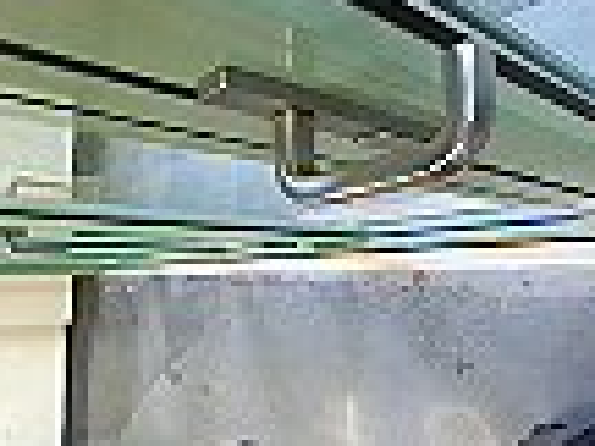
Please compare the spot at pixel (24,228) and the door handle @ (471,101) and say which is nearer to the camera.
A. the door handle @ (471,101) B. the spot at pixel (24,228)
A
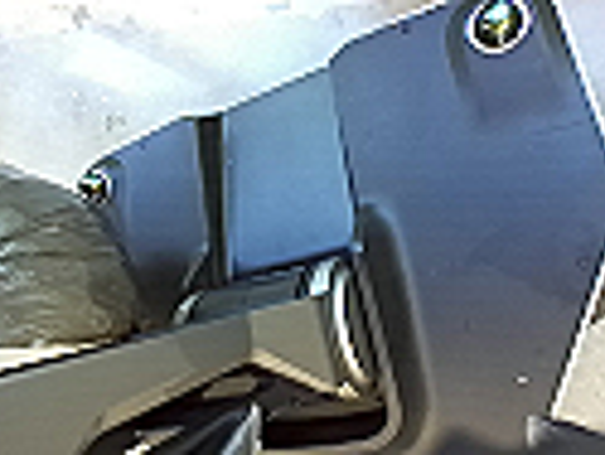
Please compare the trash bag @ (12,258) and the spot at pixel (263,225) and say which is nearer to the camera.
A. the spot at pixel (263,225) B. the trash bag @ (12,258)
B
